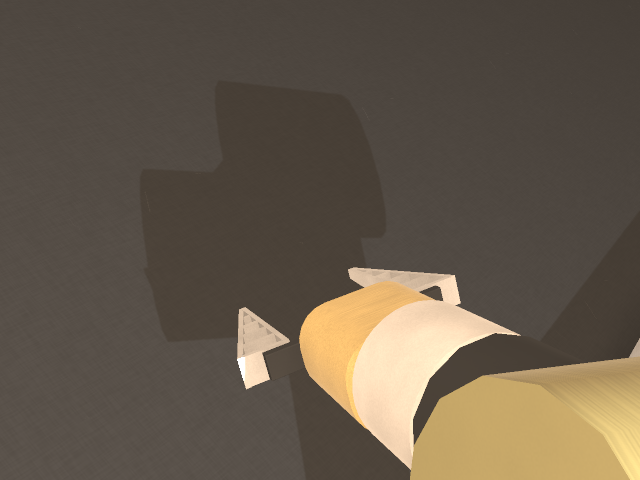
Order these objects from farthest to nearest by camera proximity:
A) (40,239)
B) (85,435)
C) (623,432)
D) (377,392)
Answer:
1. (40,239)
2. (85,435)
3. (377,392)
4. (623,432)

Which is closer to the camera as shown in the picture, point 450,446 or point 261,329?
point 450,446

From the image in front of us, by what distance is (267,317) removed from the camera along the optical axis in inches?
24.25

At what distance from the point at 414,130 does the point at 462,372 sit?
0.685 m

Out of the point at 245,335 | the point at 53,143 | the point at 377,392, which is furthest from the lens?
the point at 53,143

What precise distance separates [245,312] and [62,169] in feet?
0.921

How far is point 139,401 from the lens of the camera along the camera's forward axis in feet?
1.701

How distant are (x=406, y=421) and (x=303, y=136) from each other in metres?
0.574

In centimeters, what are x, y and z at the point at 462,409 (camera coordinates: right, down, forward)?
(3.8, 4.5, 20.1)

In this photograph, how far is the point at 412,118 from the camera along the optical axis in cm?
92.8

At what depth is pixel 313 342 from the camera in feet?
1.148

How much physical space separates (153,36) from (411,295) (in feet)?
1.913

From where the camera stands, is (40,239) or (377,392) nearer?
(377,392)

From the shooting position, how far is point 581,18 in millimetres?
1435

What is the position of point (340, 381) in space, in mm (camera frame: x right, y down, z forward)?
(9, 60, 321)

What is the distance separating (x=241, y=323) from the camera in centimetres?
42.3

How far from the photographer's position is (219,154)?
73.4 cm

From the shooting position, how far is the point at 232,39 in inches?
34.95

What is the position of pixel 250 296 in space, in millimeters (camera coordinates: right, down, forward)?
(-58, 47, 624)

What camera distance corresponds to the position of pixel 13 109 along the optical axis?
0.664 metres

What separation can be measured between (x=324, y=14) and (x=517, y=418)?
91.2 centimetres

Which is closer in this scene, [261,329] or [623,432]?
[623,432]

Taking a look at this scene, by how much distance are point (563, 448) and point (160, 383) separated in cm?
40.4
